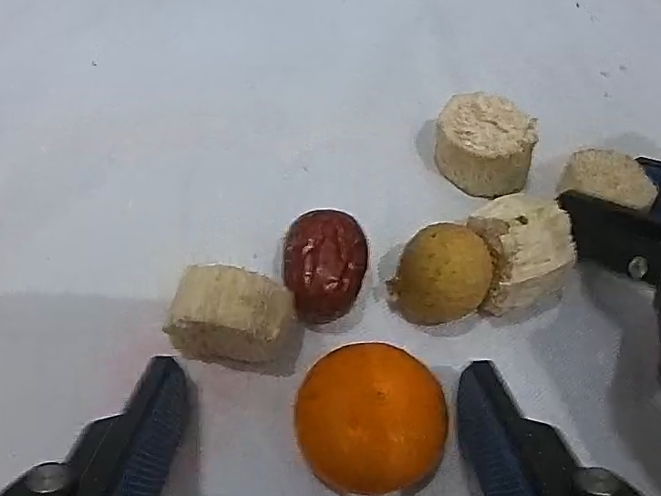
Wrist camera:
Can I get the width of the red date at <325, 257>? Measure in mm.
Answer: 20
Which sits closer to the camera, the orange at <370, 409> or the red date at <325, 257>, in this frame?
Answer: orange
To pick up the orange at <370, 409>, how wide is it across? Measure in mm.
Answer: 30
